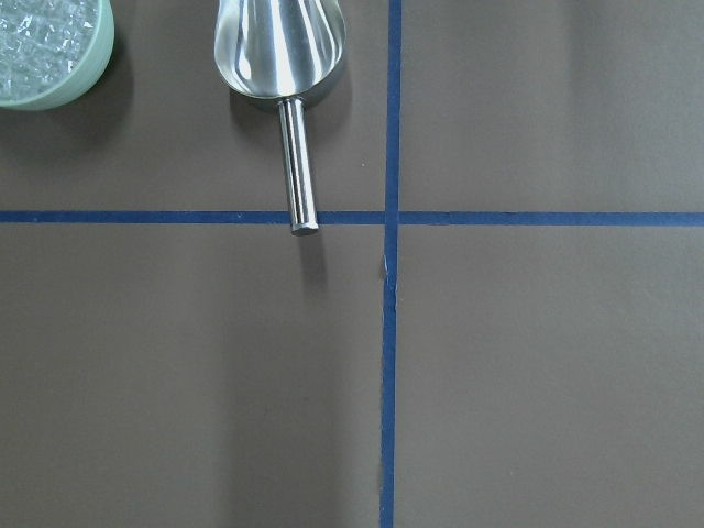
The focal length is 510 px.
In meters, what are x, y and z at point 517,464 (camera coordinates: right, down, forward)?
(0.120, 0.148, 0.371)

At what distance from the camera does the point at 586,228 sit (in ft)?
1.244

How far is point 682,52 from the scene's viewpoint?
15.04 inches

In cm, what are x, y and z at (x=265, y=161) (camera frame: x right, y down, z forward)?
(-6.9, -8.0, 40.1)

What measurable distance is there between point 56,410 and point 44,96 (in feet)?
0.784

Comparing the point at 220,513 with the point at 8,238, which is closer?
the point at 220,513

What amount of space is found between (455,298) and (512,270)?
47mm

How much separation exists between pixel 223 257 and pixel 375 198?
5.01 inches

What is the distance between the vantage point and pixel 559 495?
1.207 feet

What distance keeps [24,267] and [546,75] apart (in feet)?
1.441

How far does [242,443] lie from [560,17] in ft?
1.339

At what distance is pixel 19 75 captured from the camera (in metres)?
0.382

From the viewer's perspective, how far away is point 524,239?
382 mm

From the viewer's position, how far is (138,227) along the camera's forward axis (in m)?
0.405

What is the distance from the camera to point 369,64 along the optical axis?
0.399 m

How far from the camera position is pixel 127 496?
0.391 m

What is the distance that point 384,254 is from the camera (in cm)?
38.9

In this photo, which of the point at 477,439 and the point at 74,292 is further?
the point at 74,292

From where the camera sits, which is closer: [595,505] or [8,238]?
[595,505]

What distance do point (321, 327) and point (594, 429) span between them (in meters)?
0.213

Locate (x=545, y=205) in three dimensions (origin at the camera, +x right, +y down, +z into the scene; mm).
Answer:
(144, -43, 382)
